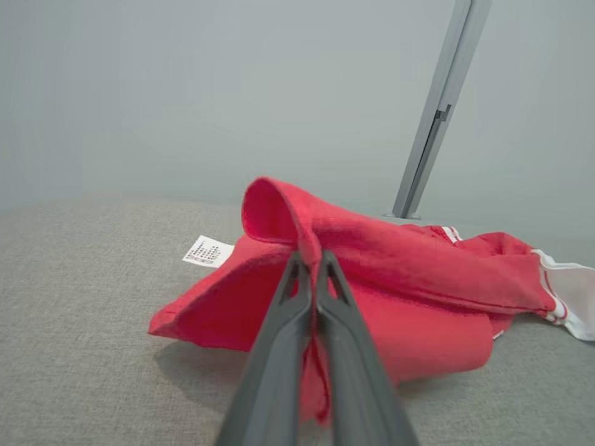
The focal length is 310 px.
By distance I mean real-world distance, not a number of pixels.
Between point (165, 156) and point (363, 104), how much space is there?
1.331 feet

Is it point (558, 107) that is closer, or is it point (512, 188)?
point (558, 107)

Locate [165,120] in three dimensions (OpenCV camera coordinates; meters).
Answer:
(-0.247, -0.192, 0.587)

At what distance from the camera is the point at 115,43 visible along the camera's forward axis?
51.6 centimetres

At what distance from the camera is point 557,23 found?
0.526m

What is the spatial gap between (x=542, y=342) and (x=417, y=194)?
51.5 centimetres

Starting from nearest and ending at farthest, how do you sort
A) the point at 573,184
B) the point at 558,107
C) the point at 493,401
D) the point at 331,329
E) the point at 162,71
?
the point at 331,329
the point at 493,401
the point at 162,71
the point at 558,107
the point at 573,184

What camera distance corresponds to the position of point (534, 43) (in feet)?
1.792

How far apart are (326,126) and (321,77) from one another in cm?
9.1

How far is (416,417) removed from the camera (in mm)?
179

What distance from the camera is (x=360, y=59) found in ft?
1.813

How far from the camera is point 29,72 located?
527 millimetres

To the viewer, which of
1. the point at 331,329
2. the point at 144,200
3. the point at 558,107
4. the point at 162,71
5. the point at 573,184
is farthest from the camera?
the point at 573,184

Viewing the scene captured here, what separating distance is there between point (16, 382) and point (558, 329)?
399 mm

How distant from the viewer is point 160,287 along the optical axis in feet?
0.838

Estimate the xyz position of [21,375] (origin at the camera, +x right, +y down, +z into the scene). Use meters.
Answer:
(-0.162, 0.089, 0.184)

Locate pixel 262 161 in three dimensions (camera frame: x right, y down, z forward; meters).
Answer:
(-0.072, -0.126, 0.643)

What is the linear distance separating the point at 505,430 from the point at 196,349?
20.0 centimetres

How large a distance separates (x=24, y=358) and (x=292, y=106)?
0.526m

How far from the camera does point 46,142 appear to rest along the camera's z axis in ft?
1.942

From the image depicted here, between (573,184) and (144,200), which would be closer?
(144,200)

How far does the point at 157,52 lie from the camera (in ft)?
1.733

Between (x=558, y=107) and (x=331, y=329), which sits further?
(x=558, y=107)
